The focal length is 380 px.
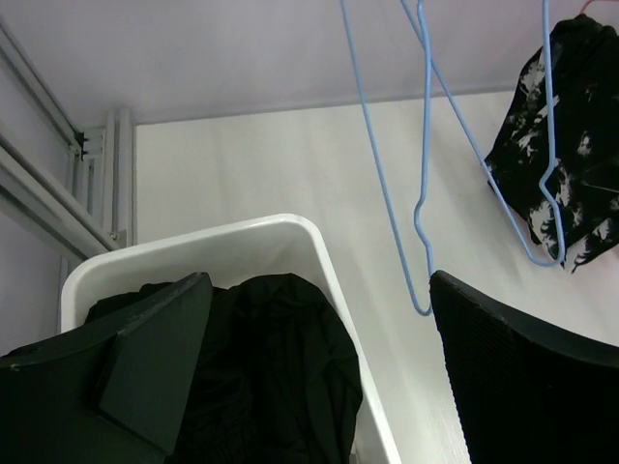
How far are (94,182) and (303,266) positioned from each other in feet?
1.290

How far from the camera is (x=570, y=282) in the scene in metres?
0.626

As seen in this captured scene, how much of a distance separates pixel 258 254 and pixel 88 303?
19.4 cm

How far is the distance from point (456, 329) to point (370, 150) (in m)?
0.627

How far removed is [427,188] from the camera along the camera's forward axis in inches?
27.01

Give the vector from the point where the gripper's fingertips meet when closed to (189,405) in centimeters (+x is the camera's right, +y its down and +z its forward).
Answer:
(-10.7, 12.8, 16.9)

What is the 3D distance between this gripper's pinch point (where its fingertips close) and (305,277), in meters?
0.339

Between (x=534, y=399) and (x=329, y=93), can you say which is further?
(x=329, y=93)

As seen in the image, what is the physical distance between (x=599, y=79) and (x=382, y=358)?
45.6cm

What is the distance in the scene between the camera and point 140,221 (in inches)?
23.95

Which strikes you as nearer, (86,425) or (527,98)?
(86,425)

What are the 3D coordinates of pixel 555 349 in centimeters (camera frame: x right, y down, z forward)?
(4.7, 2.3, 7.3)

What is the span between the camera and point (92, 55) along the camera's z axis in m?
0.572

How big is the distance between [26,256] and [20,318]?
0.266 feet

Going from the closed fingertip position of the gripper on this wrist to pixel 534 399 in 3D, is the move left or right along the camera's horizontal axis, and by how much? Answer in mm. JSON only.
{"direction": "right", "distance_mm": 44}

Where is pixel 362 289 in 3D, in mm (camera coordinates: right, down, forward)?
(74, 89, 589)

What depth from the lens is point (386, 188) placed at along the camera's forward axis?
0.678 meters

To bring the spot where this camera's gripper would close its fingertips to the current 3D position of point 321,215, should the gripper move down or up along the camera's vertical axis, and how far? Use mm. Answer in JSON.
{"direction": "up", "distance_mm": 49}

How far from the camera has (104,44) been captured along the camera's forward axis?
0.561 m

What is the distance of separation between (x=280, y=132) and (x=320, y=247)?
0.359m

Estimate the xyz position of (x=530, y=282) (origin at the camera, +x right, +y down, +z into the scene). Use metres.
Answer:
(0.357, 0.083, 0.620)

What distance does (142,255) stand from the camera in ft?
1.344

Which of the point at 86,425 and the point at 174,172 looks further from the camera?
the point at 174,172

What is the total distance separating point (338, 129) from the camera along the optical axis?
0.732 m

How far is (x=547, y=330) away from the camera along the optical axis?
3.44 inches

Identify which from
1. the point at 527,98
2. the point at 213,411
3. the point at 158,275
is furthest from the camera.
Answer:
the point at 527,98

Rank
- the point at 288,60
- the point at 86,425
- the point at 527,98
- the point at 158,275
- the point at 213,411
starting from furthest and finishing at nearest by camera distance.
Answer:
the point at 288,60, the point at 527,98, the point at 158,275, the point at 213,411, the point at 86,425
